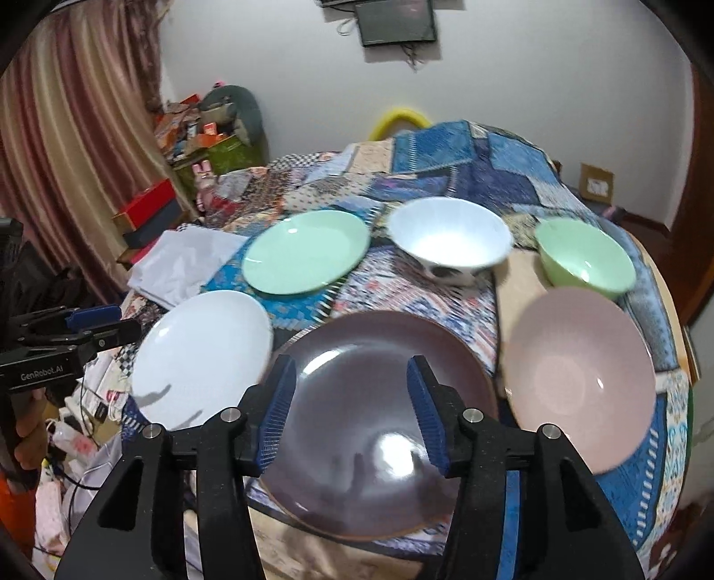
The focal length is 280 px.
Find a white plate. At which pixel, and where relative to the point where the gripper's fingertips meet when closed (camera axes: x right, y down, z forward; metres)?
(201, 357), offset (-0.169, 0.033, 0.147)

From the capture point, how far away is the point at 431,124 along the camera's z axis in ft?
4.152

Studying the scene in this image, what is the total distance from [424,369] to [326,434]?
5.02 inches

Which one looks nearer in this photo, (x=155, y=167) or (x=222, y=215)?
(x=222, y=215)

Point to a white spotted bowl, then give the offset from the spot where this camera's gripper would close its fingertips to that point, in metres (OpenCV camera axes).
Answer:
(449,241), offset (0.126, -0.107, 0.202)

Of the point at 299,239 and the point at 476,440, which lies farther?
the point at 299,239

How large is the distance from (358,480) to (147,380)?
26.0 cm

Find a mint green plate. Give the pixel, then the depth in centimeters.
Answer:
(306, 252), 38.5 centimeters

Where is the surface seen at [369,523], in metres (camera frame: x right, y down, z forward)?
(0.013, 0.144, 0.131)

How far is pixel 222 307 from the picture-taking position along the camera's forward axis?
0.319 m

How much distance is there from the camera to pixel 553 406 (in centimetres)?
16.8

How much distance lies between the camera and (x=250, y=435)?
0.226 ft

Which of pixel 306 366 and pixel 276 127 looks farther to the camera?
pixel 276 127

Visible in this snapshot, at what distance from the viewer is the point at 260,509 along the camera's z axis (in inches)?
5.91

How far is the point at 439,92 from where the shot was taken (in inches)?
43.87

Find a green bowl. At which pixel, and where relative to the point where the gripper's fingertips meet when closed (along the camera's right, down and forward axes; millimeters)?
[585,259], offset (309, -85, 132)

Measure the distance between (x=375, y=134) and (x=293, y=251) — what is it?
134.2 centimetres

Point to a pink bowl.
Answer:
(580, 379)

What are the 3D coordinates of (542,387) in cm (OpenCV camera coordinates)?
(16.3, 7.7, 18.2)

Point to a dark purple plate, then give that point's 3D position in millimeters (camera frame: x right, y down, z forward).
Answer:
[379,420], at (23, 94, 195)

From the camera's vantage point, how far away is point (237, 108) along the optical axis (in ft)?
4.300

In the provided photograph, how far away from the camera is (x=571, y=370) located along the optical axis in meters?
0.182

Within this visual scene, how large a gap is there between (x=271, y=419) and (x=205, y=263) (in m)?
0.717
